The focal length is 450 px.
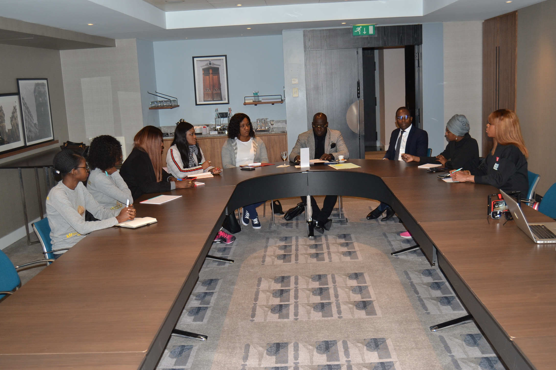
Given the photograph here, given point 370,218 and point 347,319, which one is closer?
point 347,319

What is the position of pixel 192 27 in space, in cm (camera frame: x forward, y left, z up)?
(641, 121, 223)

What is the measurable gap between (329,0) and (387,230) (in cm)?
322

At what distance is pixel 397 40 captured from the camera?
7.15 m

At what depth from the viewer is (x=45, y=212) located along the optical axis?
19.8 ft

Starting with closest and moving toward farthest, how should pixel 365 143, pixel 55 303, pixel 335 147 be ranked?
1. pixel 55 303
2. pixel 335 147
3. pixel 365 143

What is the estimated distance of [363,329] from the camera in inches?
118

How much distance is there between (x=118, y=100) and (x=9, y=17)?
8.65 feet

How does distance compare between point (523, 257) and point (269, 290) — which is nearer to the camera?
point (523, 257)

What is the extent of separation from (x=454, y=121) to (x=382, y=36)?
3.13m

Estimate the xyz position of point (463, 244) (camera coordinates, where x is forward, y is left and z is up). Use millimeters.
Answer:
(2366, -972, -313)

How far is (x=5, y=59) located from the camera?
545 cm

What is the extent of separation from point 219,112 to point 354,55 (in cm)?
249

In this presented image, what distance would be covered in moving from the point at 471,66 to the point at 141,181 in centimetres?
572

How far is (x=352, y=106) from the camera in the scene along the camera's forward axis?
745cm

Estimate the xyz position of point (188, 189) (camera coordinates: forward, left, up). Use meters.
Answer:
(4.17, 0.82, -0.04)

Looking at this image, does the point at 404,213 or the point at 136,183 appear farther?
the point at 136,183

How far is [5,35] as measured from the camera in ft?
15.9

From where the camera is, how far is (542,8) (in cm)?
549

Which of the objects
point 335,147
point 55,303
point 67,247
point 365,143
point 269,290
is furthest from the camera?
point 365,143

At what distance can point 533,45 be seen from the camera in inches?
227

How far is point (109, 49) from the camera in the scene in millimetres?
6932

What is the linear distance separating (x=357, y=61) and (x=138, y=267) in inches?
233
